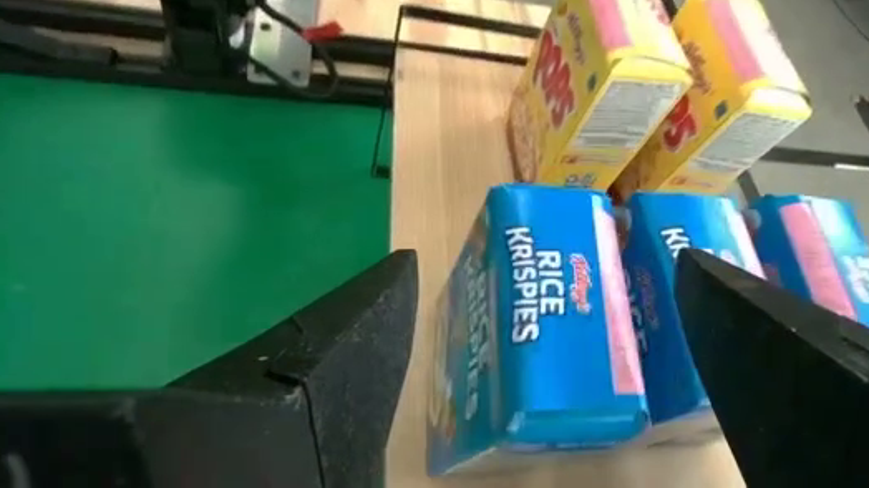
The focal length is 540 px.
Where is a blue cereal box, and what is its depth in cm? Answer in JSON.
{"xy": [536, 366], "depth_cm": 13.8}
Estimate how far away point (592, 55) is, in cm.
23.1
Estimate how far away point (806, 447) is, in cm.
6.9
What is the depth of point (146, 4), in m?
0.47
